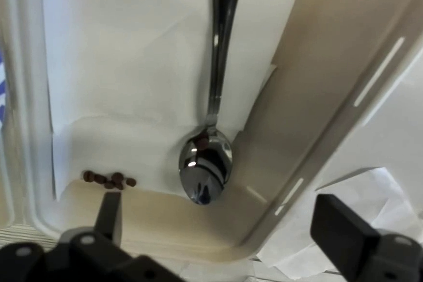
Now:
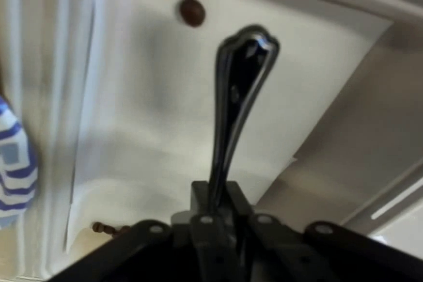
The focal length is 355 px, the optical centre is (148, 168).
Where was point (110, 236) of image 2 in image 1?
[103, 188]
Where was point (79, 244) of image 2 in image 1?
[69, 192]
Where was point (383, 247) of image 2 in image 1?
on the gripper
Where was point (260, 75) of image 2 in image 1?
out of view
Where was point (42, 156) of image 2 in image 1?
[7, 52]
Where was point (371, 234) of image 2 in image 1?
[357, 126]
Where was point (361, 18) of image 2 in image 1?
out of view
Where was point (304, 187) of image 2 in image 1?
[287, 98]
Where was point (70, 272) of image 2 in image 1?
on the gripper
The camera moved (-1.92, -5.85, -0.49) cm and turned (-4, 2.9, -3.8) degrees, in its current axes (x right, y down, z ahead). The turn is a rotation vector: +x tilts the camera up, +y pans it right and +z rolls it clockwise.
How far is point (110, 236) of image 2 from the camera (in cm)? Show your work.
Match in image 1: (103, 188)
Lens distortion: small
Without the rotation = (103, 188) rotated by (4, -2.9, 3.8) degrees = (84, 160)
Shift in y = 160 - 236 = -76 px
Pixels from centre = 160 - 168 = -8 px
Depth = (focal length · move down - pixels from centre · move ahead) / shift = (355 · (-5.85) - (-8) · (-0.49)) / (-76) = (-2076.75 - 3.92) / (-76) = -2080.67 / (-76) = 27.4 cm
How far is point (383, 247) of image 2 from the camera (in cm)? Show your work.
Match in image 1: it moves with the camera, so can't triangulate
Depth by eye ≈ 11.0 cm
